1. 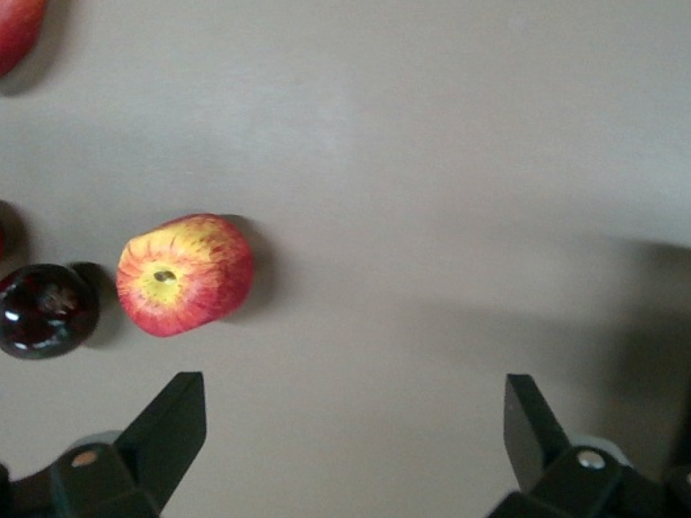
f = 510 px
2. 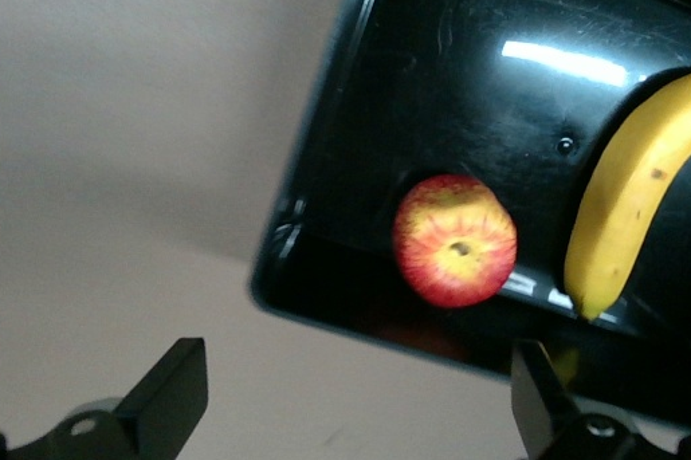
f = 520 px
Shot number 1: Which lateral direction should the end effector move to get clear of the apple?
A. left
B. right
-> B.
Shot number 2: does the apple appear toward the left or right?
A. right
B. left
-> A.
